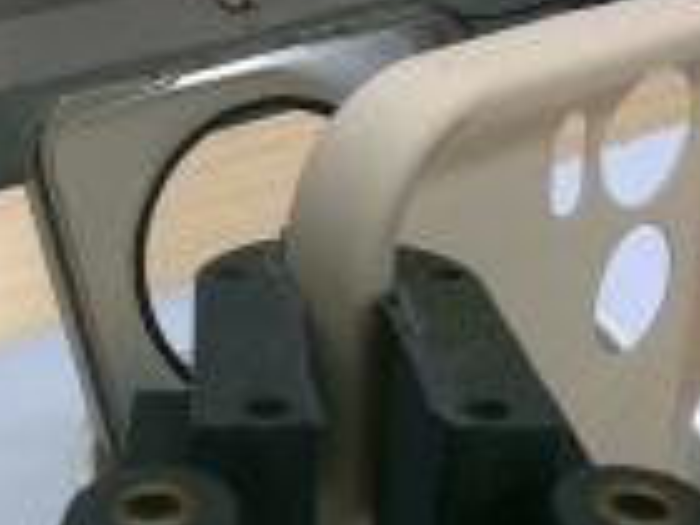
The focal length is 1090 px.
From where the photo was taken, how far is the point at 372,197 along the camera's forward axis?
9.4 cm

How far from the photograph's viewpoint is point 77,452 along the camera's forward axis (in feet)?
0.90

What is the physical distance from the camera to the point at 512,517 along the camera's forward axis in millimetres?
77

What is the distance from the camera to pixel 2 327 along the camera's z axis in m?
0.35

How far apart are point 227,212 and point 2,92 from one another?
4.334 ft

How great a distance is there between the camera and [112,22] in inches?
69.82

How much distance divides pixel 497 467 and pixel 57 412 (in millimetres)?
234

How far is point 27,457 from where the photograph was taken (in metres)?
0.28

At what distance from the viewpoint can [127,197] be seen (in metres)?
0.16

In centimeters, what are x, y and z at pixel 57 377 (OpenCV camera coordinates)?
(-8.3, 3.3, 30.0)

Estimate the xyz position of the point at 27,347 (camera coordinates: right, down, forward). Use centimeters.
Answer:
(-9.5, 2.5, 30.9)

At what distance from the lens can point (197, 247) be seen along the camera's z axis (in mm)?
382

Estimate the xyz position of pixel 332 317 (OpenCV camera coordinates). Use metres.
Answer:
(-0.002, 0.005, 0.097)

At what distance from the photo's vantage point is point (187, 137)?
16.9 centimetres
